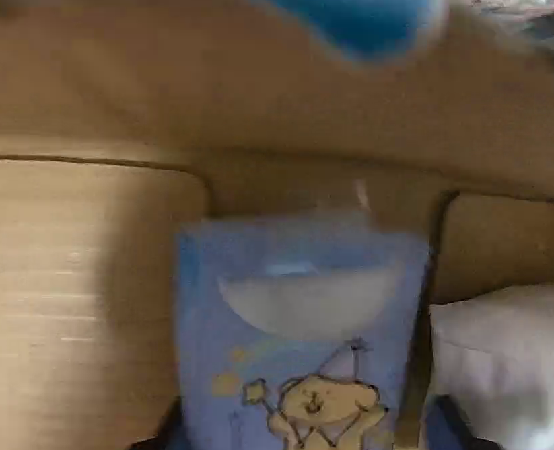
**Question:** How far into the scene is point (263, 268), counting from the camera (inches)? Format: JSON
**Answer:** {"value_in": 3.7}

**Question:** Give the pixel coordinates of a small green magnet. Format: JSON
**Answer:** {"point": null}

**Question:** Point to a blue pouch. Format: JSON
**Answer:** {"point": [301, 372]}

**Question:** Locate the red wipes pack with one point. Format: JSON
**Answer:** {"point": null}

